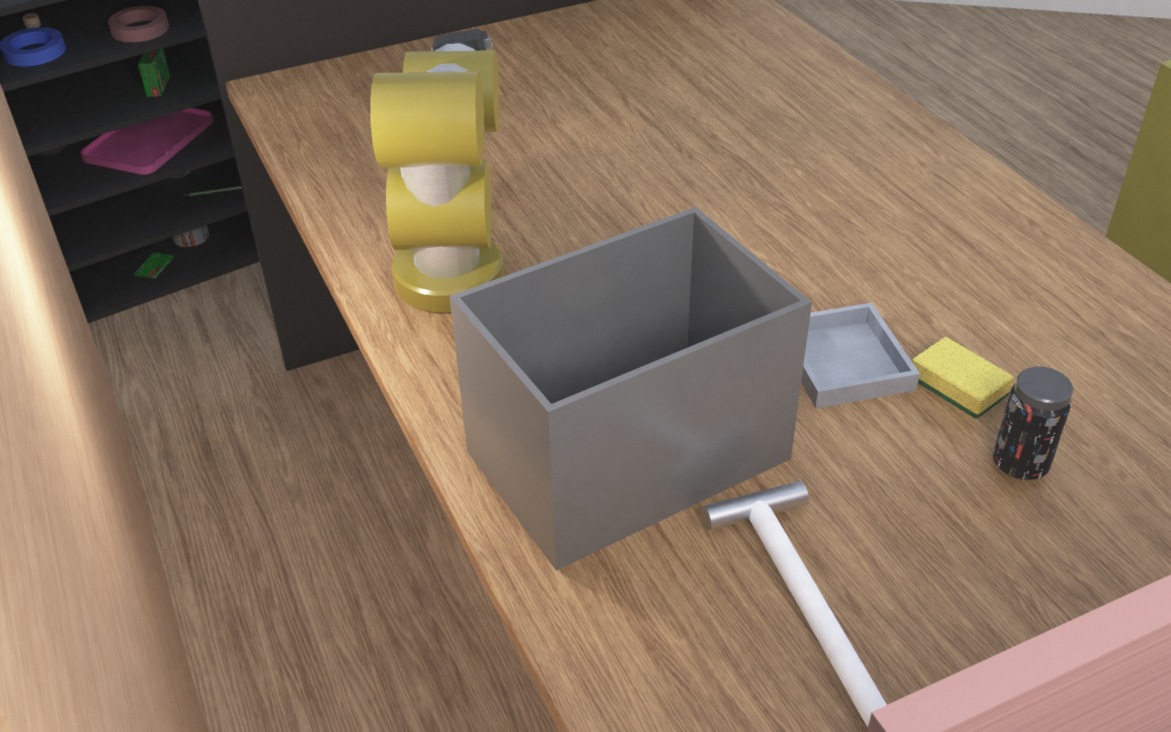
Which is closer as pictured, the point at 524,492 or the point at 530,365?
the point at 524,492

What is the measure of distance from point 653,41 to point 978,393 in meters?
1.00

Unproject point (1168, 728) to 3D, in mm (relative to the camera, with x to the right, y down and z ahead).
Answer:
(298, 185, 622)

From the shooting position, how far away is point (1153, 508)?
50.56 inches

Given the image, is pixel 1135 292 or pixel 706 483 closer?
pixel 706 483

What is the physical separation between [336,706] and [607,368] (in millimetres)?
801

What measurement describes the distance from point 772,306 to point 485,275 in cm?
44.2

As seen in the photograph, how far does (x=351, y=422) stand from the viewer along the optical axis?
91.79 inches

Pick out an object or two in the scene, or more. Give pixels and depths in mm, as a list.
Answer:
- hammer (800,582): 1186 mm
- sponge (961,377): 1399 mm

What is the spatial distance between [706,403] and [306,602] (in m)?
1.05

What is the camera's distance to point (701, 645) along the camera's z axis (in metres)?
1.16

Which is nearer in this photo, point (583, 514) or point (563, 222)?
point (583, 514)

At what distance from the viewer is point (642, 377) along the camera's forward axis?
113.1 cm

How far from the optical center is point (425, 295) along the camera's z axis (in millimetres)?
1534

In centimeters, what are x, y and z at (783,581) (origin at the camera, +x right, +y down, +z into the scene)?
(19.8, 21.6, 121.9)

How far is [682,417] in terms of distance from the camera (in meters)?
1.20

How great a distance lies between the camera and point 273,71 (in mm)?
2056

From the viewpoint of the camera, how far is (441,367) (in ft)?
4.84
